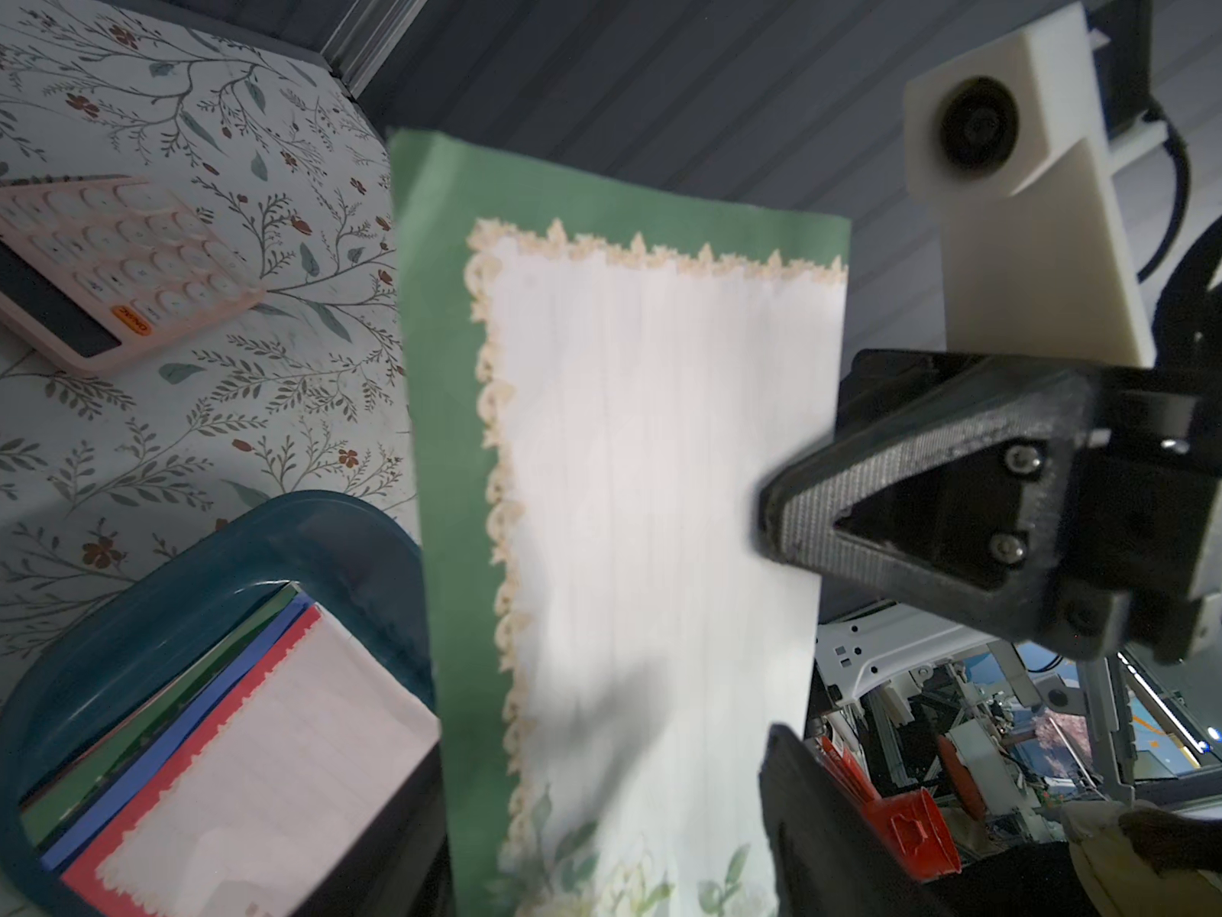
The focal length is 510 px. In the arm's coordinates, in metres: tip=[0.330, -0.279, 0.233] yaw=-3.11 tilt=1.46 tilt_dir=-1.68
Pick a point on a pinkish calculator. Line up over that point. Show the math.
Pinkish calculator: at (89, 262)
Going straight down, the gripper lands at: (616, 748)
Gap right in the picture ≈ -0.179 m
Gap up in the picture ≈ 0.216 m
Picture right, in the arm's axes = (cos(yaw), sin(yaw)) = (cos(-3.11), sin(-3.11)) = (-1.000, -0.032)
Picture up, in the arm's axes = (-sin(yaw), cos(yaw)) = (0.032, -1.000)
Move = gap right * picture right + gap up * picture up = -0.179 * (-1.000, -0.032) + 0.216 * (0.032, -1.000) = (0.186, -0.210) m
Goal = tip + move = (0.330, -0.279) + (0.186, -0.210) = (0.516, -0.489) m
Distance to move = sqrt(0.186^2 + (-0.210)^2) = 0.281 m
Already lined up (within 0.02 m)? 0.281 >= 0.02, so no
